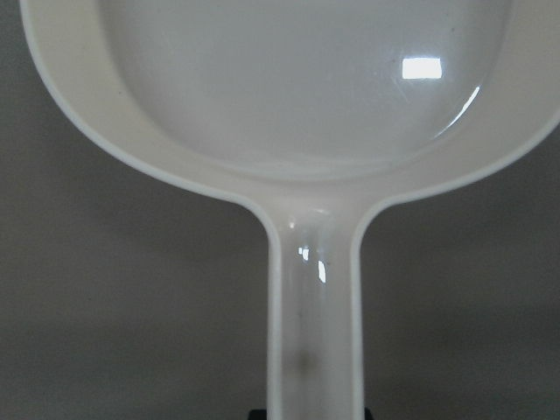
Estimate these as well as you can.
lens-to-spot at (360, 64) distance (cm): 21
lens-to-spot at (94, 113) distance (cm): 16
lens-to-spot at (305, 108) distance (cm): 21
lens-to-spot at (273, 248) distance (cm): 15
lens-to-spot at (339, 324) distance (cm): 14
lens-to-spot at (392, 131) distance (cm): 21
